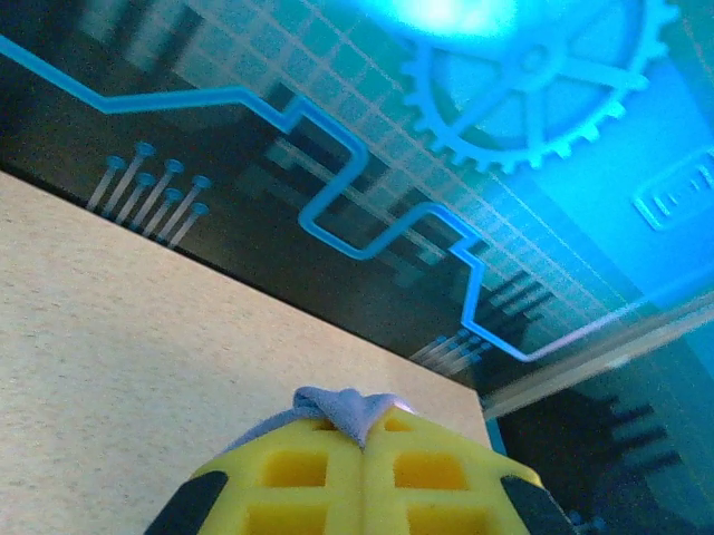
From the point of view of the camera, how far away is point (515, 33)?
0.446m

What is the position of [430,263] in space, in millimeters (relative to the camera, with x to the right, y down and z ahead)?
(114, -5, 681)

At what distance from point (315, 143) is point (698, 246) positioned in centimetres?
63.2

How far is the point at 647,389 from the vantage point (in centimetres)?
79.1

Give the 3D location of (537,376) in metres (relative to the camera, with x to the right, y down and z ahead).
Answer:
(0.390, 0.237, 0.936)

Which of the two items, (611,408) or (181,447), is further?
(611,408)

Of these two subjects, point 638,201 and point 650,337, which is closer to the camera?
point 638,201

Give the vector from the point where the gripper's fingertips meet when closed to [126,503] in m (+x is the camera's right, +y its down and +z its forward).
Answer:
(-0.219, 0.189, 0.312)

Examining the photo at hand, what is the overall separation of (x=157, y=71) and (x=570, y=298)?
0.714 meters

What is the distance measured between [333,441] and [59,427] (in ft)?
1.461

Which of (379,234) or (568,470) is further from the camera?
(568,470)

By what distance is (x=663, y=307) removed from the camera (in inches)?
31.36

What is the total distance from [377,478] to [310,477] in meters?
0.016

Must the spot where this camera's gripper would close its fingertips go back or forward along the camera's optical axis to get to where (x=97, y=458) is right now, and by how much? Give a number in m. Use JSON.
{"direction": "forward", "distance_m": 0.316}

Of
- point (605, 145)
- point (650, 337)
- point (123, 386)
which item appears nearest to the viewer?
point (123, 386)

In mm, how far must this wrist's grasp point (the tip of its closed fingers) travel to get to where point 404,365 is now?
775

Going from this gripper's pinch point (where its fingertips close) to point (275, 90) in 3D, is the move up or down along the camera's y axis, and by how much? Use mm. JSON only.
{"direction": "up", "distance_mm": 226}

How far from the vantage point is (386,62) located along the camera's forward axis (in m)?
0.459

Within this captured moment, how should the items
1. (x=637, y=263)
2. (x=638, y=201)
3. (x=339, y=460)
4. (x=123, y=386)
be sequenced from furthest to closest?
(x=637, y=263), (x=638, y=201), (x=123, y=386), (x=339, y=460)

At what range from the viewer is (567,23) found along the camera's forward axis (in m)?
0.442

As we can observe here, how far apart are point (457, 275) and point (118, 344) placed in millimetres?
490

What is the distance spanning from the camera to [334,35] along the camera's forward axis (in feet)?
1.428

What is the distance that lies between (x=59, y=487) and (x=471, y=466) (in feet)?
1.475

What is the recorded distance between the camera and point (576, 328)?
828 mm

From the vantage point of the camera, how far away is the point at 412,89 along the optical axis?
48.1cm

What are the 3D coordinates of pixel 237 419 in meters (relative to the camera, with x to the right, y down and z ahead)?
(-0.148, 0.189, 0.534)

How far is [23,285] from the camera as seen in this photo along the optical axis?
1.476ft
